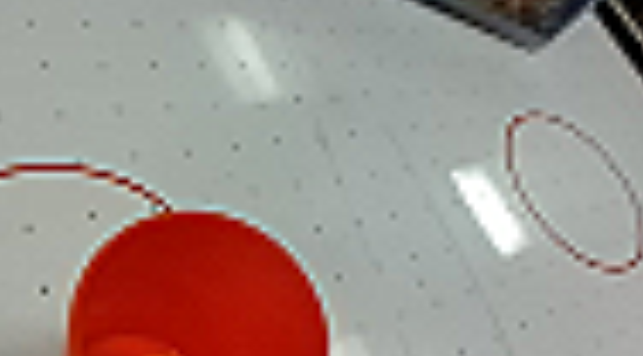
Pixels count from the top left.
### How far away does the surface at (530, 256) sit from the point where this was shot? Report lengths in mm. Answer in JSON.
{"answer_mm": 374}

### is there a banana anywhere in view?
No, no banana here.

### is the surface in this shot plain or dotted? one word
Dotted

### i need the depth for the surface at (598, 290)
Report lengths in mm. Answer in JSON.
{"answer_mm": 389}

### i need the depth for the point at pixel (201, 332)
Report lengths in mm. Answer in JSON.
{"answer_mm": 215}

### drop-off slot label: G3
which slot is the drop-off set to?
The drop-off slot is G3.

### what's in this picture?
A blurry view of a pale grey surface with small dark dots, a rounded red object at the bottom, thin red curved outlines, and dark-edged objects at the top right.

